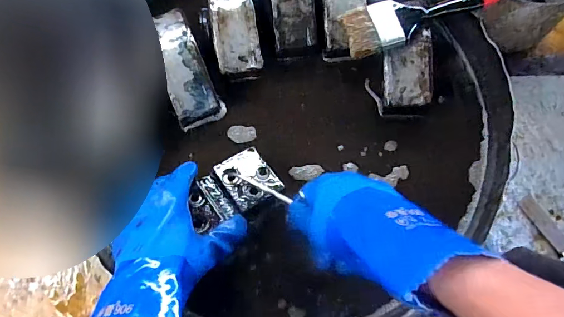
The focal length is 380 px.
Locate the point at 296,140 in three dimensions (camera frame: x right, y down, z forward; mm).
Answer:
(20, -25, 540)

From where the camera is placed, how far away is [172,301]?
1.098ft

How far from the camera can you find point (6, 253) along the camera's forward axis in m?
0.873

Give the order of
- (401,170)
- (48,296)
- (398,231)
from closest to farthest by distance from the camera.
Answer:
(398,231) < (401,170) < (48,296)

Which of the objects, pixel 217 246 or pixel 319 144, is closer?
pixel 217 246

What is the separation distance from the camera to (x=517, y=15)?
0.797 meters

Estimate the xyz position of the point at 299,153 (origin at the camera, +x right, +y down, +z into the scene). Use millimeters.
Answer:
(24, -8, 534)

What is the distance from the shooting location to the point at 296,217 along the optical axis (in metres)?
0.428

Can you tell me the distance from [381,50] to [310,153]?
16.4cm

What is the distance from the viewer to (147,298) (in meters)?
0.330

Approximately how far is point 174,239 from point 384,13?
380 millimetres

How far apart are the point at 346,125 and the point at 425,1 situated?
217mm

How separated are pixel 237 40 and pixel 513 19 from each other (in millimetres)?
627

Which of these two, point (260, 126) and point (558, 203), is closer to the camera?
point (260, 126)

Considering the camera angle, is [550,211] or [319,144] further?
[550,211]

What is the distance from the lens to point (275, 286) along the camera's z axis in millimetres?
489

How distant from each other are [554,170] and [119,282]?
2.978ft

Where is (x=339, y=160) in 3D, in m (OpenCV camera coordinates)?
(0.079, 0.002, 0.528)

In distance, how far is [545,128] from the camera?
86.9cm

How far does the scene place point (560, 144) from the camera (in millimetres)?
865

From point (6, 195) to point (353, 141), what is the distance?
2.805 feet

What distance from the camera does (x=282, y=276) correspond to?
49.2cm

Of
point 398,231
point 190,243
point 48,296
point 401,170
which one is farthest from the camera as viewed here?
point 48,296
